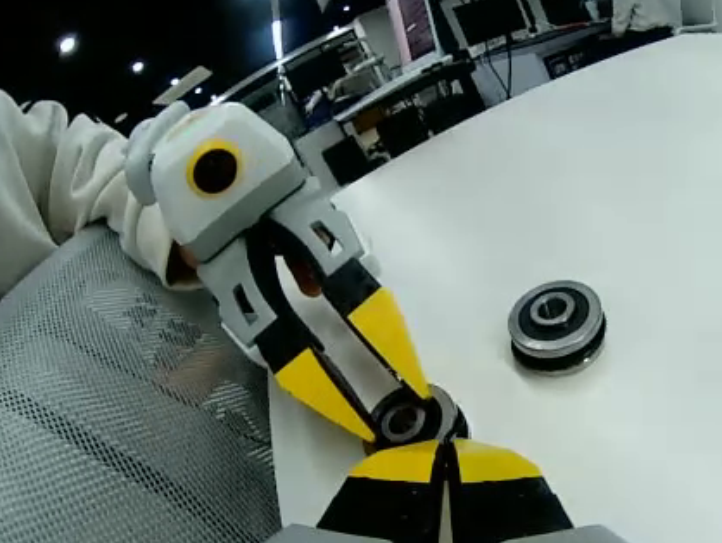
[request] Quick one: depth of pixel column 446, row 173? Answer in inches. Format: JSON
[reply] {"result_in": 15.8}
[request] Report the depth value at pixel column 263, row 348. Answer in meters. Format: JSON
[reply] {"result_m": 0.156}
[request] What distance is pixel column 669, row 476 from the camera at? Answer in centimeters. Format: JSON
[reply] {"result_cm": 7.1}
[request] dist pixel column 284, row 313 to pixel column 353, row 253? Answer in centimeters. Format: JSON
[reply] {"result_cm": 4.3}
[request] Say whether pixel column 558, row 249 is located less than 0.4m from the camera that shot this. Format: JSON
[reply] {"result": true}
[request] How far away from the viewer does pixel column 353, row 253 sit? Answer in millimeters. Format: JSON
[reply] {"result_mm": 167}
